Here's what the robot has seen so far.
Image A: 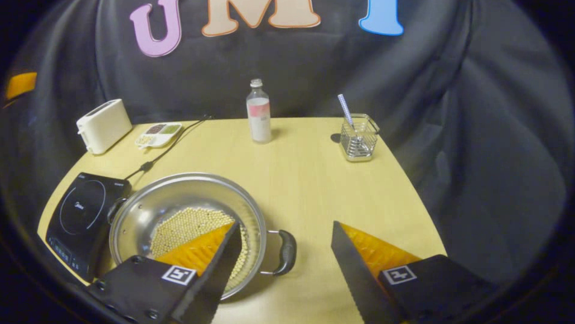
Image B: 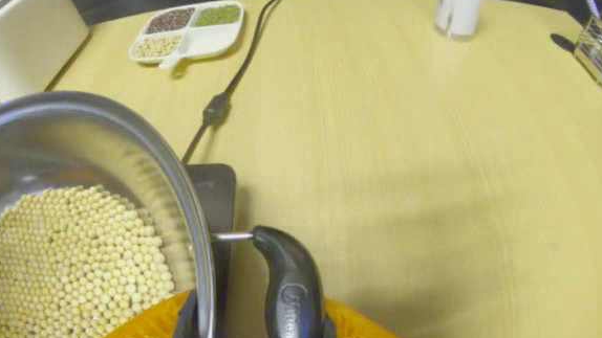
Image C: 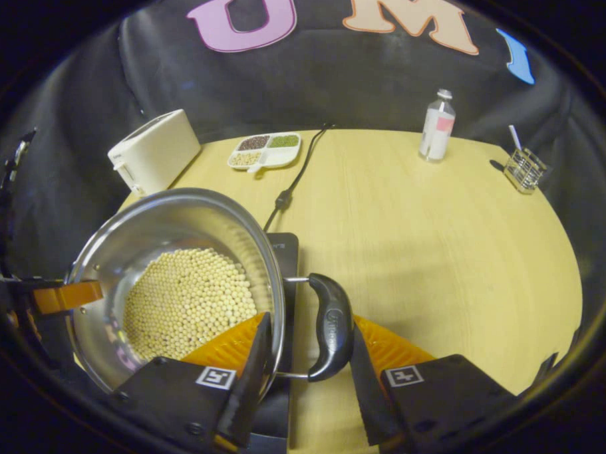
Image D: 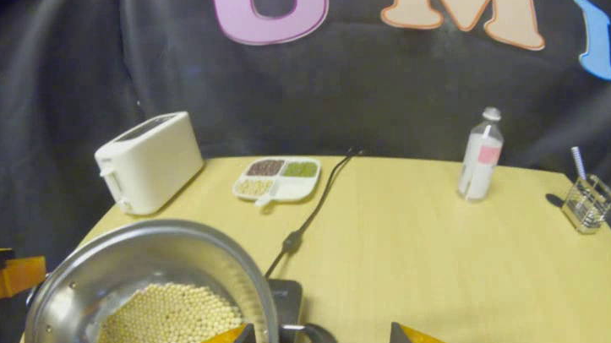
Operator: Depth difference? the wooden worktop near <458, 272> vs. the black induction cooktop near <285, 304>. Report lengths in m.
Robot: approximately 0.064 m
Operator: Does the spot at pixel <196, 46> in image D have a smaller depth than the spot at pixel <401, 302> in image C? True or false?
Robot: false
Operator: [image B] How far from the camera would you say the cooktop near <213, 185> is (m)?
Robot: approximately 0.226 m
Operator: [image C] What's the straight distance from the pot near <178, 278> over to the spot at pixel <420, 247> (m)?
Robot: approximately 0.313 m
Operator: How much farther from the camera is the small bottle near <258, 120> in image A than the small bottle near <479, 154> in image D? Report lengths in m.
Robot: 0.101 m
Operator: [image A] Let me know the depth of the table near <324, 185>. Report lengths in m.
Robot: approximately 0.401 m
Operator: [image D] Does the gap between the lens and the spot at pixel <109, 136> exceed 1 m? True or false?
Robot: false
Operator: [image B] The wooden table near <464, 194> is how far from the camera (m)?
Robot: approximately 0.268 m
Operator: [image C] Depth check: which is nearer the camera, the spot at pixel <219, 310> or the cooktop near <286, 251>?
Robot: the spot at pixel <219, 310>
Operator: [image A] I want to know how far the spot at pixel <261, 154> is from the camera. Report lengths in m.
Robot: approximately 0.497 m
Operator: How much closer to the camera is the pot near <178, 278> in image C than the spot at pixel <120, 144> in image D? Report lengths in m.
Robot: 0.198 m
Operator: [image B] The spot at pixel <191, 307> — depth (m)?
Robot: approximately 0.113 m
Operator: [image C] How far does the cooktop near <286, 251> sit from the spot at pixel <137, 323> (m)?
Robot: approximately 0.210 m
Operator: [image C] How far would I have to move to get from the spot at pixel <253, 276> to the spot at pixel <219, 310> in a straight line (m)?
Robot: approximately 0.051 m
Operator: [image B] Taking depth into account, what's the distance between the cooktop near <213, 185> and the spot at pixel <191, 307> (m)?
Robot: approximately 0.124 m
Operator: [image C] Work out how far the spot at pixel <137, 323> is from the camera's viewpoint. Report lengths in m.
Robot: approximately 0.168 m
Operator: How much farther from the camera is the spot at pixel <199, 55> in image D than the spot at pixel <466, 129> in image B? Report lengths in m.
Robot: 0.251 m
